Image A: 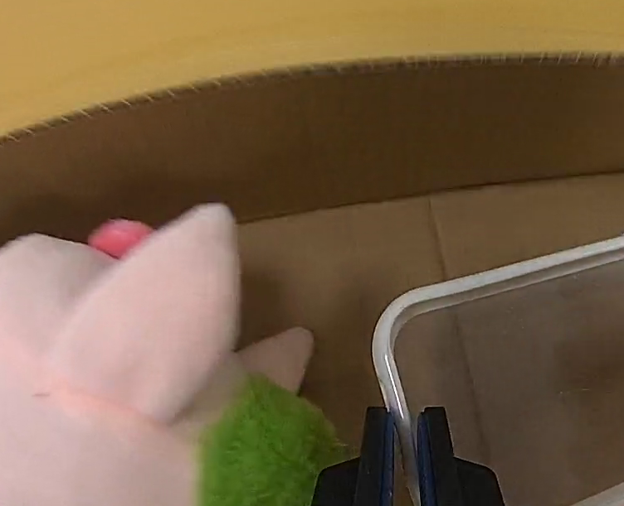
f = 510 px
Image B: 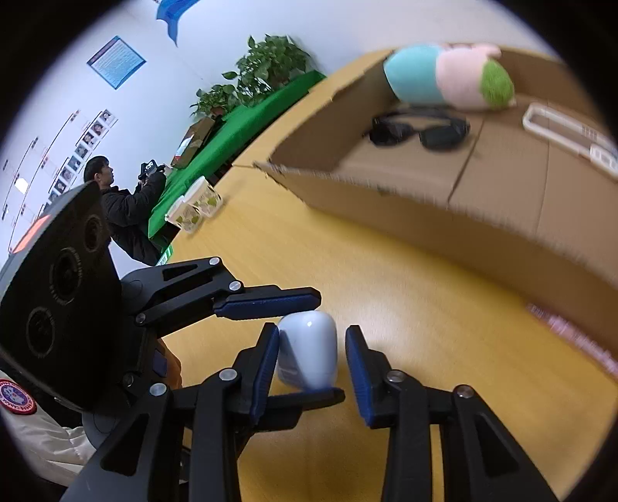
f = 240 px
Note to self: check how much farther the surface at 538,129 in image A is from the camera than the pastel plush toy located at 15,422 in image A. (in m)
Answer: approx. 0.073 m
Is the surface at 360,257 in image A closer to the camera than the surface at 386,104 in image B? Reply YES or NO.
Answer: YES
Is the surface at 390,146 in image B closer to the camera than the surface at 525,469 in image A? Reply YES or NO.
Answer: NO
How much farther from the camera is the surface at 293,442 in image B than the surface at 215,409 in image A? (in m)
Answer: 0.057 m
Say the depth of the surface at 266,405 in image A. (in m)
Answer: approx. 0.107 m
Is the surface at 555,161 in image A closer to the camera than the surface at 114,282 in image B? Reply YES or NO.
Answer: NO
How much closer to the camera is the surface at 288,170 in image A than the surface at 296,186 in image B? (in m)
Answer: 0.064 m
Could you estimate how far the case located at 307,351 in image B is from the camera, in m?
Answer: approx. 0.100 m
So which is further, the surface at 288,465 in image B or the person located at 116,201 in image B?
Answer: the person located at 116,201 in image B
